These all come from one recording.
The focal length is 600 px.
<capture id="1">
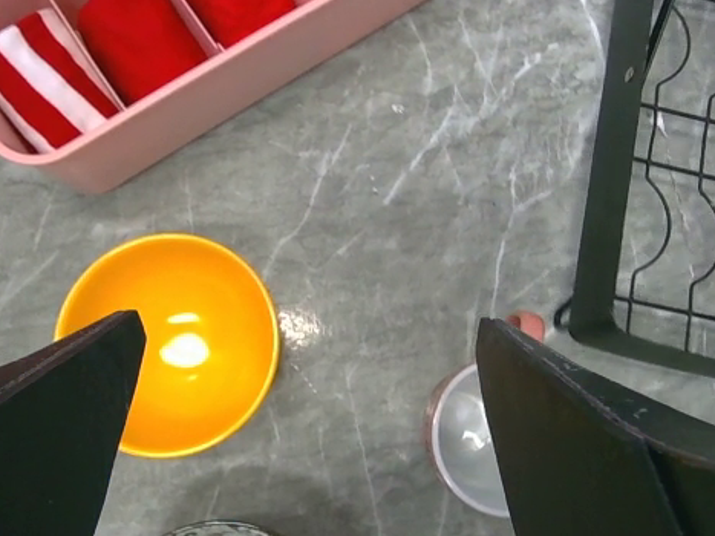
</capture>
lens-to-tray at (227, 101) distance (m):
0.35
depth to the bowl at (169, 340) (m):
0.33
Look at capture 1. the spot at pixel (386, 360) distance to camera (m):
0.36
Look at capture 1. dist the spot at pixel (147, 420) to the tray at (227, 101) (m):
0.19
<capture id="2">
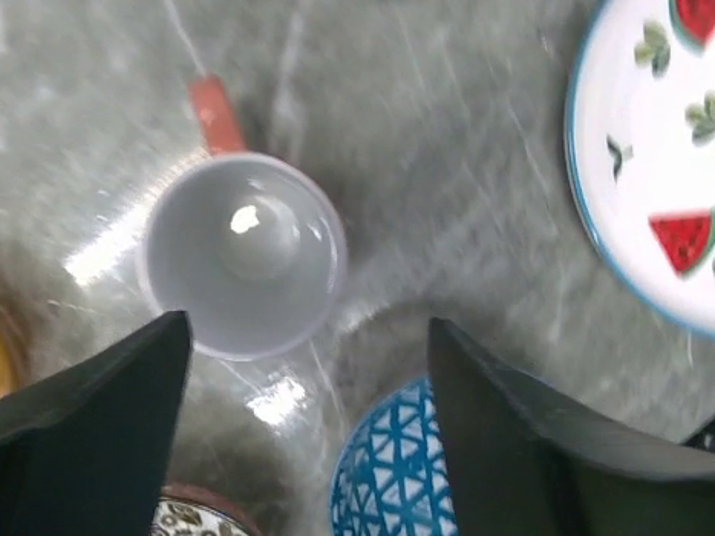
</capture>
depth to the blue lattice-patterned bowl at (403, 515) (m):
0.28
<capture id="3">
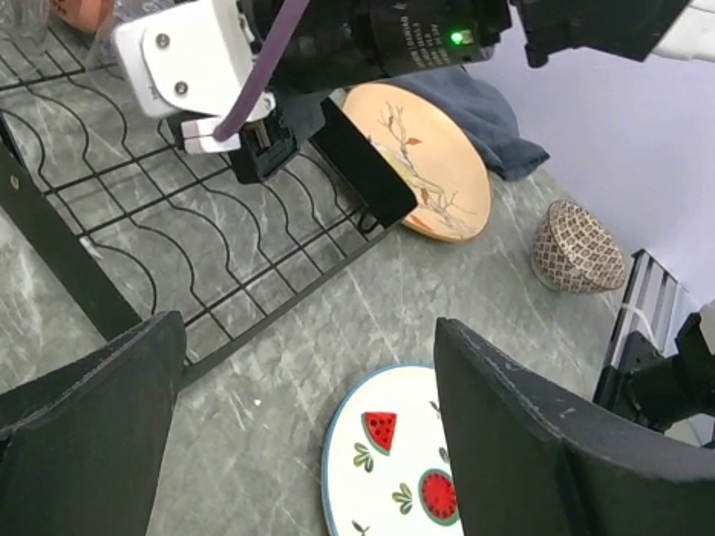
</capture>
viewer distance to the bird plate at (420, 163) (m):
0.67
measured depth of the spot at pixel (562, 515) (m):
0.07
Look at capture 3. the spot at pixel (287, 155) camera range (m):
0.34
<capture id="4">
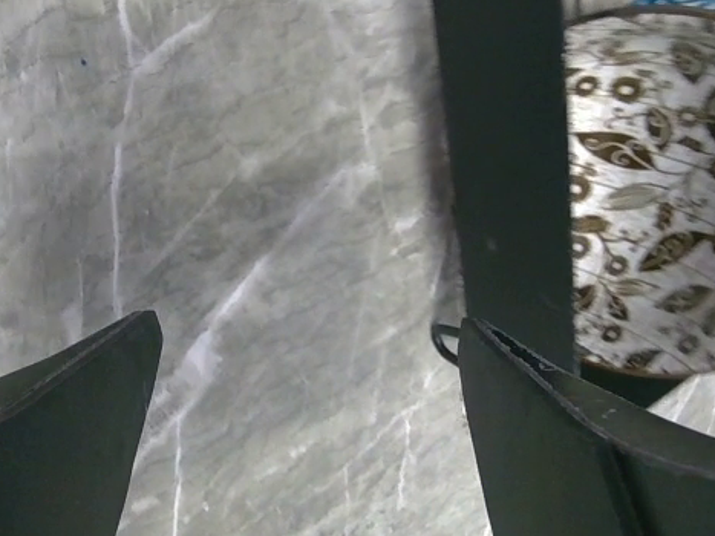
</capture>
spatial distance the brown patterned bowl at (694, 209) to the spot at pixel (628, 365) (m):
0.06
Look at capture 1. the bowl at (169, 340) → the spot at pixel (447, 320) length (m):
0.17
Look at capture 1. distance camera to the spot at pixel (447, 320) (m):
0.37
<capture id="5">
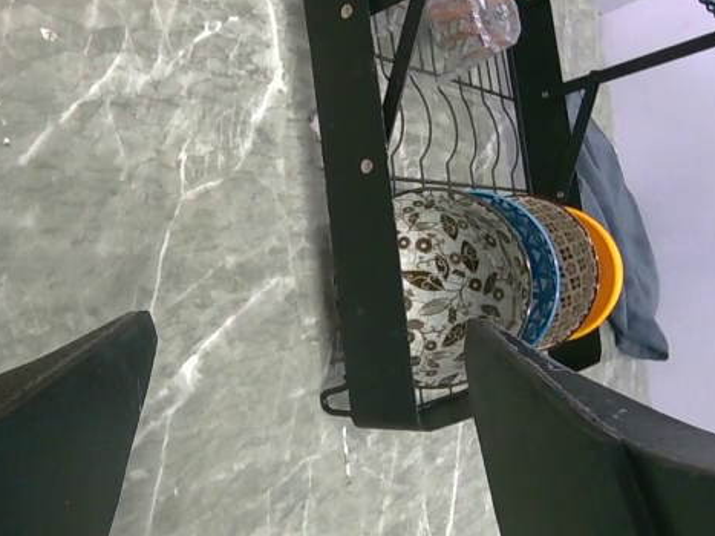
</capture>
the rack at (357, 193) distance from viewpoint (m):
0.35
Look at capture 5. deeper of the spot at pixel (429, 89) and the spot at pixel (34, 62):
spot at pixel (429, 89)
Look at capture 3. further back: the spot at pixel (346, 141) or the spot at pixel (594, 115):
spot at pixel (594, 115)
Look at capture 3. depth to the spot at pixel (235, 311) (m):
0.45
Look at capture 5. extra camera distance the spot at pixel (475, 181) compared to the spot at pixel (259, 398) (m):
0.21
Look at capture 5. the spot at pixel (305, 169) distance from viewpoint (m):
0.39
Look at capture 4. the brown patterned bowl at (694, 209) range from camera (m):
0.21
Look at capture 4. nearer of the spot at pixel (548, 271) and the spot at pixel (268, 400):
spot at pixel (548, 271)
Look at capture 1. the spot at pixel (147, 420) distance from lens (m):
0.31
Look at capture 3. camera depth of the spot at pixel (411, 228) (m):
0.62
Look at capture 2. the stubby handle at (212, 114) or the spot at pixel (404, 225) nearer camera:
stubby handle at (212, 114)
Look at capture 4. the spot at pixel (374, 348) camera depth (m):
0.24
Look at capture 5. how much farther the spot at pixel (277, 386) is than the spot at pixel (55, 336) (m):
0.09
